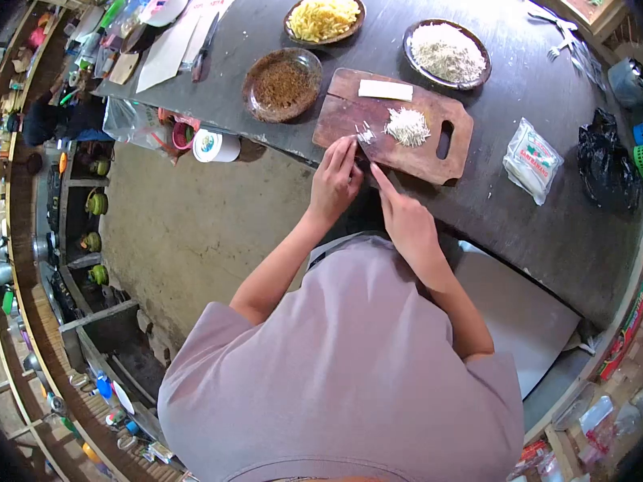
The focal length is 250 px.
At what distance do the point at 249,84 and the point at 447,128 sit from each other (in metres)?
0.439

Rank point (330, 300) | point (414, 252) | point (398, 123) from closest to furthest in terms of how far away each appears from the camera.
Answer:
1. point (330, 300)
2. point (414, 252)
3. point (398, 123)

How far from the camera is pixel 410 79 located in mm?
389

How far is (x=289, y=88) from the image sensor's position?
45.2 centimetres

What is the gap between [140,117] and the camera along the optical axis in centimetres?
113.0

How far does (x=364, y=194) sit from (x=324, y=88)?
10.82 inches

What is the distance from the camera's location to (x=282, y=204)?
149.9cm

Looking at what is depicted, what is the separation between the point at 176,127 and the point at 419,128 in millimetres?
1614

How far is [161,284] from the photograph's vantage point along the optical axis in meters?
1.964

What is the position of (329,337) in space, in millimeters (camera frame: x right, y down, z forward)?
(9, 105, 254)

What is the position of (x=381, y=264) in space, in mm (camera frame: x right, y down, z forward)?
(100, 40, 399)

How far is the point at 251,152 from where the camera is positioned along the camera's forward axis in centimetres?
152.2

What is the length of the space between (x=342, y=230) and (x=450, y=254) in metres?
0.281

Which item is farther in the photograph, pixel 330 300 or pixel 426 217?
pixel 426 217

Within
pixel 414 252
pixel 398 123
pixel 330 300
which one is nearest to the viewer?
pixel 330 300

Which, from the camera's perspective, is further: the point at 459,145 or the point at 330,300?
the point at 459,145

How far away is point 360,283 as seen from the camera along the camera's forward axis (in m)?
0.360

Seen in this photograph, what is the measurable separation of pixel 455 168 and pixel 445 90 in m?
0.160

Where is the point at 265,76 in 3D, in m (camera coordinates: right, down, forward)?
(-0.129, -0.372, 0.459)

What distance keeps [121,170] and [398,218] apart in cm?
287.2

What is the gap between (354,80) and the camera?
414mm

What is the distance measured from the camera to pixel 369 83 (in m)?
0.402
